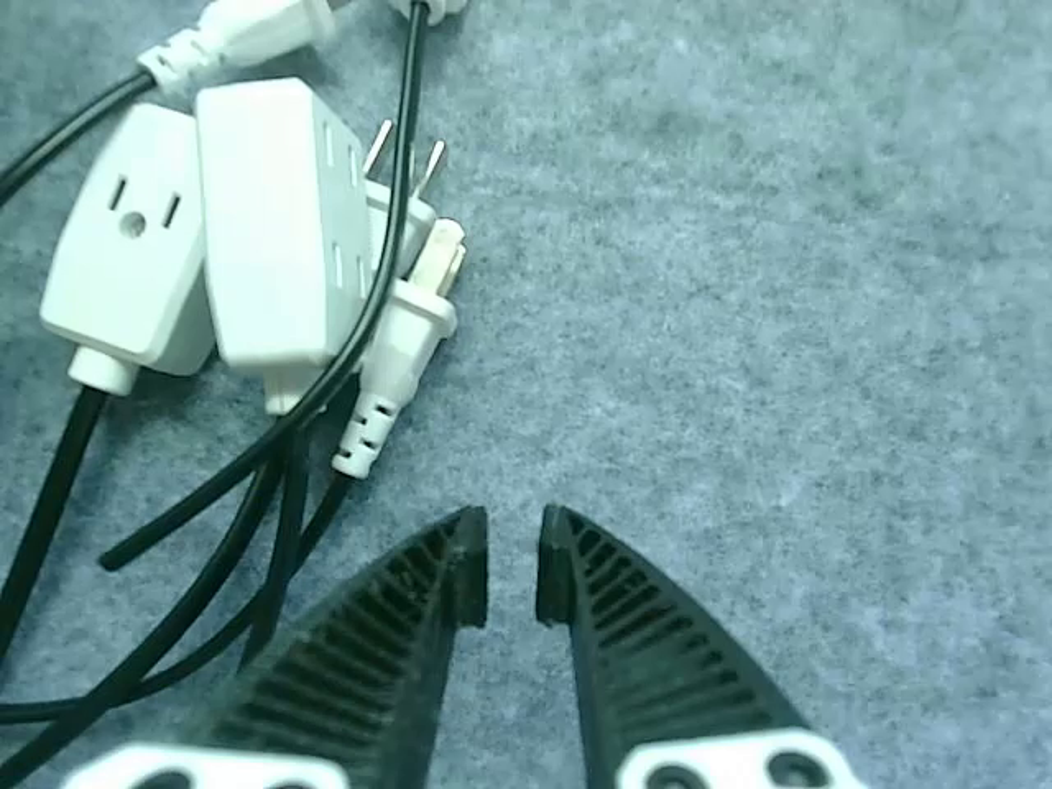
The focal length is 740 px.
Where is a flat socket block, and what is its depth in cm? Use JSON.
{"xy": [272, 230], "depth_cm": 13.3}
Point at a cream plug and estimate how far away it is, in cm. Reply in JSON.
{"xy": [405, 337], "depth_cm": 15.0}
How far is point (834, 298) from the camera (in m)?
0.167
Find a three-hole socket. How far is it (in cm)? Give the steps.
Position in the image: (125, 247)
Edges: (117, 358), (183, 114)
Size in pixels = √((183 - 117)² + (358 - 114)²) = 253 px
Real size ≈ 5.0 cm
Distance = focal length × real size / size in pixels = 740 × 5.0 / 253 = 14.6 cm
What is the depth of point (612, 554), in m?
0.110
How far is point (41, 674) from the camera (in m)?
0.152
